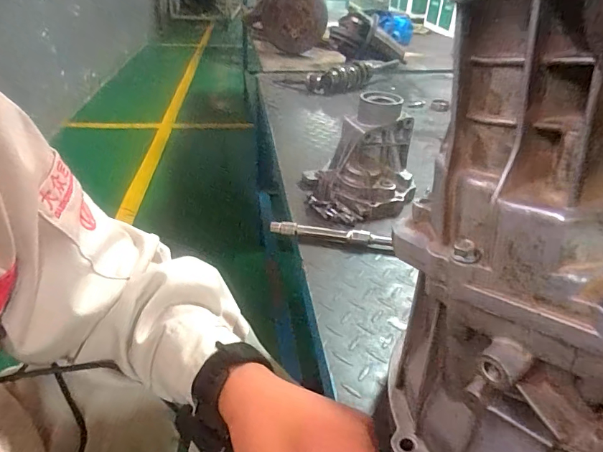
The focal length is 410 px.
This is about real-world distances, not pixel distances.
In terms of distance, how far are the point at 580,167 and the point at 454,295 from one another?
98mm

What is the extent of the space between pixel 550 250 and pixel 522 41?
0.323ft

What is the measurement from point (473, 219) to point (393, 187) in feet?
1.44

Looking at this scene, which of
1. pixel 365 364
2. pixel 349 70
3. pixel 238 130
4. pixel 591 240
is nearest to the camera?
pixel 591 240

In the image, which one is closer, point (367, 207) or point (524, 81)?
point (524, 81)

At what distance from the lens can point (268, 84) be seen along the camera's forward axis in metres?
1.25

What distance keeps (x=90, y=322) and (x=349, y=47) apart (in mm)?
1314

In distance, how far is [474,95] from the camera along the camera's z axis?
0.23m

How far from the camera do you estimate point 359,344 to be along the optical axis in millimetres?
463

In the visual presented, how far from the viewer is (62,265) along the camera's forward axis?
12.18 inches

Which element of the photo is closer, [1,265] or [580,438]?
[580,438]

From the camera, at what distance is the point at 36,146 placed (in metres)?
0.29

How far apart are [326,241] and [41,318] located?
39.0 cm

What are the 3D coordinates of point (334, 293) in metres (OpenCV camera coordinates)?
(0.042, 0.086, 0.532)

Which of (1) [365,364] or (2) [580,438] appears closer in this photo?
(2) [580,438]

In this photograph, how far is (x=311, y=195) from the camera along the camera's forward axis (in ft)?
2.33

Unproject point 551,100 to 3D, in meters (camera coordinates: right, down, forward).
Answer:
(0.117, -0.059, 0.197)

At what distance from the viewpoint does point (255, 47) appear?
1691mm

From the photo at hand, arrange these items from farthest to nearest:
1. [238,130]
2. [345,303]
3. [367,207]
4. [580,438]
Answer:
[238,130] > [367,207] > [345,303] > [580,438]

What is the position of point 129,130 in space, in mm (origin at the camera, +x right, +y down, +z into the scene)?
(-1051, -581, 2520)

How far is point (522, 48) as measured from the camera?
19.5 cm

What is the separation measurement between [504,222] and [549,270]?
3.1 cm

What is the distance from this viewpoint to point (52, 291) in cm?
30.7
